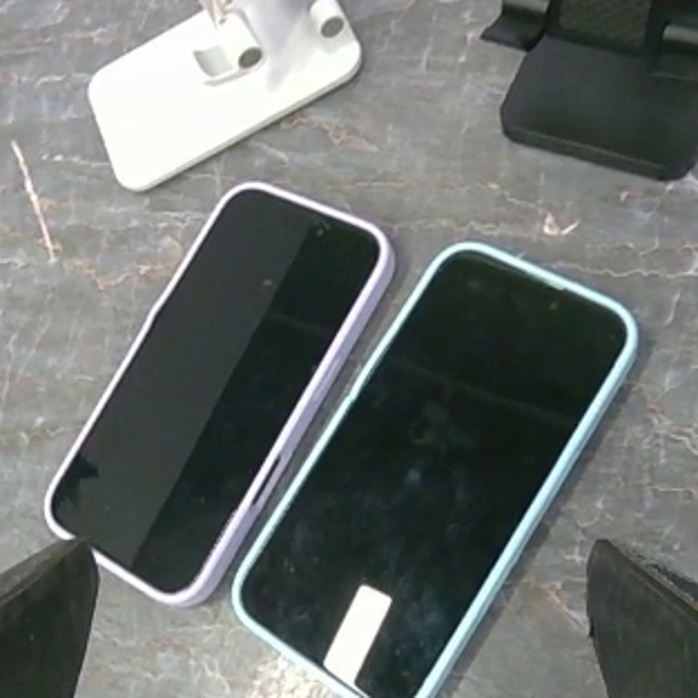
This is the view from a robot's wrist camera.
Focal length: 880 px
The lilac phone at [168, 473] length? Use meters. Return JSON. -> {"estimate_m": 0.149}
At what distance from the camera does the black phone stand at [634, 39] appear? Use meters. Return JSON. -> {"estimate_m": 0.263}
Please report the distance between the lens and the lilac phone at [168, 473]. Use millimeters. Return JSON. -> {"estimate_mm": 305}
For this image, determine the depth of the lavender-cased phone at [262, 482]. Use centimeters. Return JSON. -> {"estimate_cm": 29.2}
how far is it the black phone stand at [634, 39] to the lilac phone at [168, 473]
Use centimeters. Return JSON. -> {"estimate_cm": 20.5}
